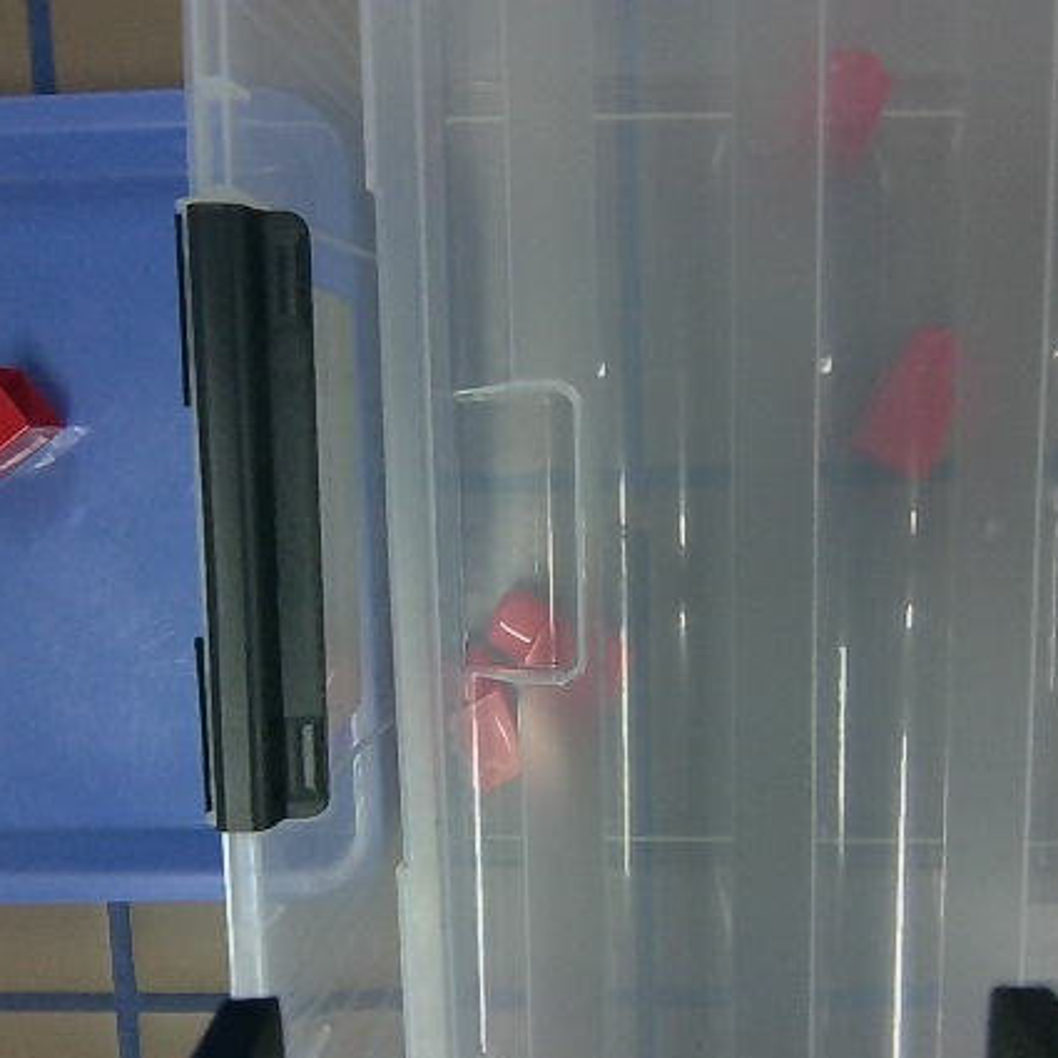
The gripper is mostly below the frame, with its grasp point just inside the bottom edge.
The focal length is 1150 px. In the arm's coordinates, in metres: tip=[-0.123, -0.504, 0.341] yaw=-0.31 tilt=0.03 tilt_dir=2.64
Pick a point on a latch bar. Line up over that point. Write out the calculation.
Latch bar: pixel (262, 586)
Spot straight below the gripper: (599, 654)
Error right in the image ≈ -0.094 m
Error up in the image ≈ 0.048 m
Image right, in the arm's axes = (cos(yaw), sin(yaw)) = (cos(-0.31), sin(-0.31)) = (0.952, -0.305)
Image up, in the arm's axes = (-sin(yaw), cos(yaw)) = (0.305, 0.952)
Move = error right × image right + error up × image up = -0.094 × (0.952, -0.305) + 0.048 × (0.305, 0.952) = (-0.075, 0.074) m
New position = tip + move = (-0.123, -0.504) + (-0.075, 0.074) = (-0.198, -0.430) m
Length of the move = √((-0.075)² + 0.074²) = 0.105 m
Already lined up (within 0.02 m)? 0.105 ≥ 0.02, so no
